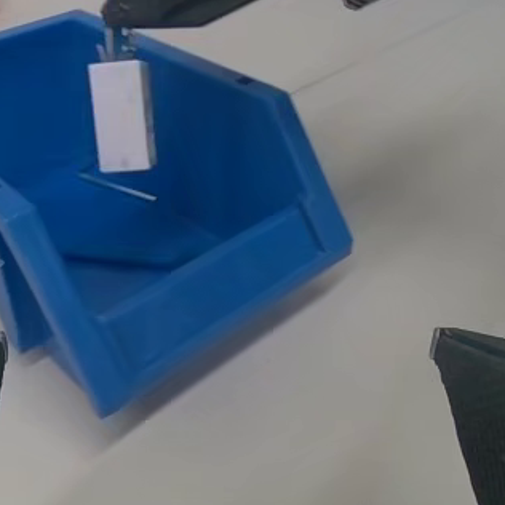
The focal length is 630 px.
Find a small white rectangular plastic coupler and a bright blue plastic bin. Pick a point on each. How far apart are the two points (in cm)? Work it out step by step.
Small white rectangular plastic coupler: pixel (119, 83), depth ≈ 20.6 cm
Bright blue plastic bin: pixel (133, 251), depth ≈ 28.6 cm
Offset across the image ≈ 5.0 cm
Depth offset = 28.6 - 20.6 = 8.0 cm
Straight-line distance = sqrt(offset across the image^2 + depth offset^2) = sqrt(5.0^2 + 8.0^2) = 9.4 cm
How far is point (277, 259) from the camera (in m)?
0.224
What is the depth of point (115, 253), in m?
0.285
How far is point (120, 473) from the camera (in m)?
0.213
